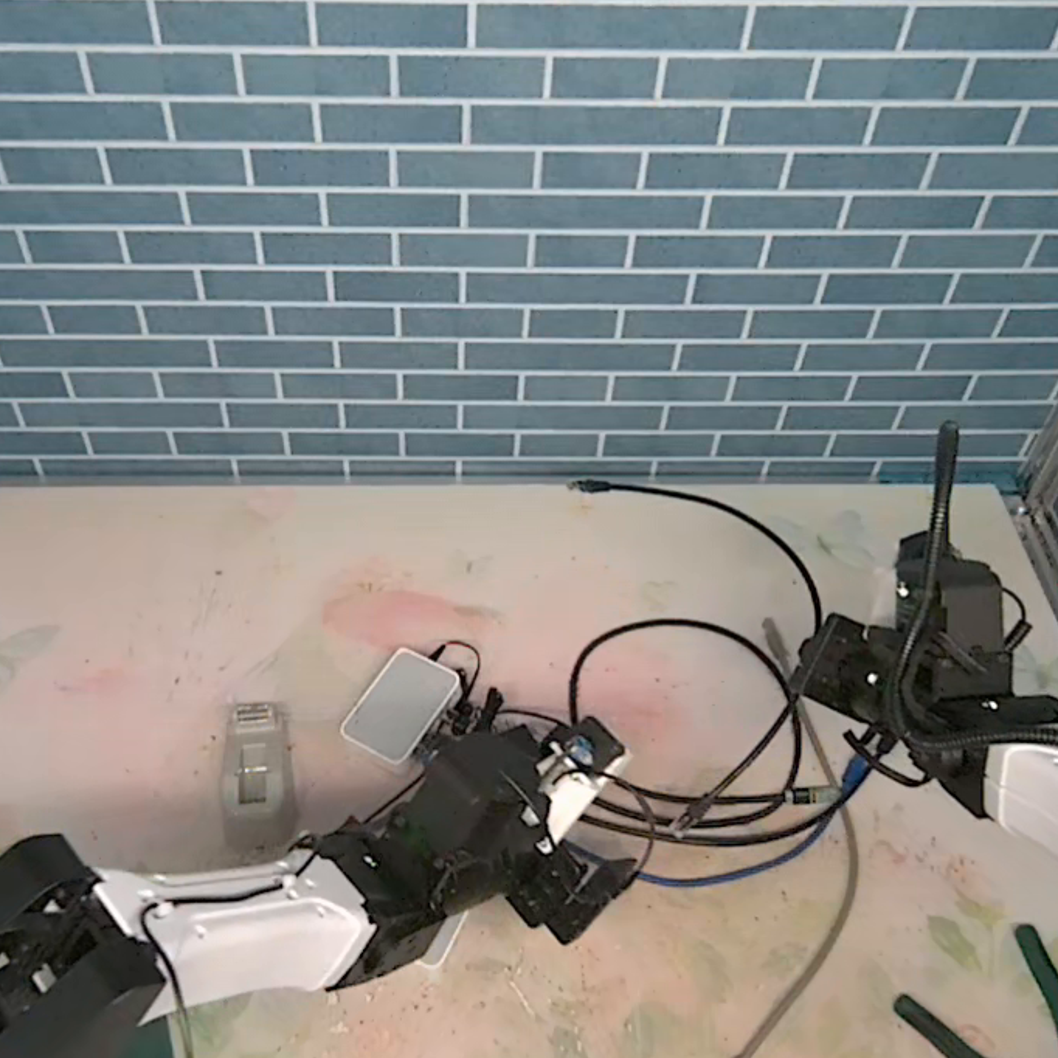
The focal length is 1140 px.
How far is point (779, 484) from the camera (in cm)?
126.7
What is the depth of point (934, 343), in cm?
113.5
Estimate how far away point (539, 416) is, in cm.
121.6
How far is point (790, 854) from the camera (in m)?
0.963
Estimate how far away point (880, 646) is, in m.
0.828
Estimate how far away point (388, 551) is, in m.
1.189
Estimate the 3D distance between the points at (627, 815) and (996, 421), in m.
0.628
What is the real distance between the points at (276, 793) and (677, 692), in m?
0.386
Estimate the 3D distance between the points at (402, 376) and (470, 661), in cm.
30.9
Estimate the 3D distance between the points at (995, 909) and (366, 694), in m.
0.557
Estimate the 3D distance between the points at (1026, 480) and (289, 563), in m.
0.821
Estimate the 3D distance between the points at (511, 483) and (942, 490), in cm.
61.5
